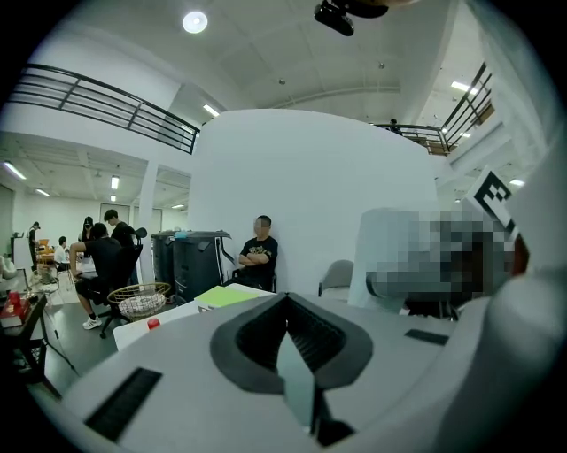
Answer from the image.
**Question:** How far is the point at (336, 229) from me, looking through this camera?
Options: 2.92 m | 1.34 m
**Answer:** 1.34 m

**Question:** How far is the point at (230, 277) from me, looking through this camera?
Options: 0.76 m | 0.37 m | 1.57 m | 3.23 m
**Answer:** 1.57 m

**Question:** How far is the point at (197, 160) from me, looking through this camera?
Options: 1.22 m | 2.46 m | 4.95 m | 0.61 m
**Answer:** 2.46 m

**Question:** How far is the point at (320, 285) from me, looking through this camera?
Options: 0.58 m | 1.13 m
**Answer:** 1.13 m

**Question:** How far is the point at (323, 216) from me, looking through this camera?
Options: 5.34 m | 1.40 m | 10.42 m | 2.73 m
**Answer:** 1.40 m

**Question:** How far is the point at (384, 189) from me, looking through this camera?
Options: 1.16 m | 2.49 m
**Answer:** 1.16 m

